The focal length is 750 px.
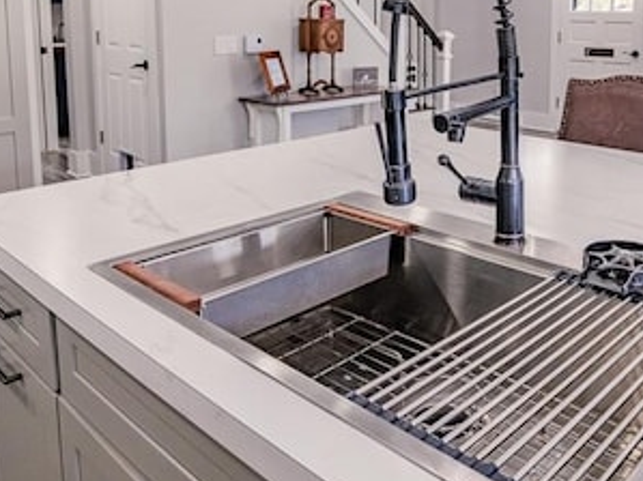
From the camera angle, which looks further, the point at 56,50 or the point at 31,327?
the point at 56,50

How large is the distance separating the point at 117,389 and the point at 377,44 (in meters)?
4.96

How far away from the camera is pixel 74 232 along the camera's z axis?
1.49 meters

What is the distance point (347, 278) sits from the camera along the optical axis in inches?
55.7

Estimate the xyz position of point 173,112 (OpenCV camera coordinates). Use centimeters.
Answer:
(-92, -82, 488)

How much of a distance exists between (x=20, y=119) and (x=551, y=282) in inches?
98.7

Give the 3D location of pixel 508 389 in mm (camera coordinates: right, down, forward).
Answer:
(222, 176, 883)

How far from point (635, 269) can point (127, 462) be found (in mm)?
790

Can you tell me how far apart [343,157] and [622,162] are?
77cm

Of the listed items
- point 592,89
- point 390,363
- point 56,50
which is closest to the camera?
point 390,363

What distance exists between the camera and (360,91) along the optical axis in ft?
17.0

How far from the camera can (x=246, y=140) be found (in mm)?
5256

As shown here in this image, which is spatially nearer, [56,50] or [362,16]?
[362,16]

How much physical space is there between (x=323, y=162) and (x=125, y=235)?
70 centimetres

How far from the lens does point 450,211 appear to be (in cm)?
155

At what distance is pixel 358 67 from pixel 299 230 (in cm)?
429

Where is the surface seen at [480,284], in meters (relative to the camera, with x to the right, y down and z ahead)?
(0.28, 0.08, 1.30)

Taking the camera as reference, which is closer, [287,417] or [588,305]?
[287,417]

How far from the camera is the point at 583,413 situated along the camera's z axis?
2.59ft

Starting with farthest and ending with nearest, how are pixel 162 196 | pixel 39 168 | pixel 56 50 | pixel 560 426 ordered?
pixel 56 50
pixel 39 168
pixel 162 196
pixel 560 426

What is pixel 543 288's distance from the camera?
1136mm

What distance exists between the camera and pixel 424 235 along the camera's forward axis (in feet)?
4.64

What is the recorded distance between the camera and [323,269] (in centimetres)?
138
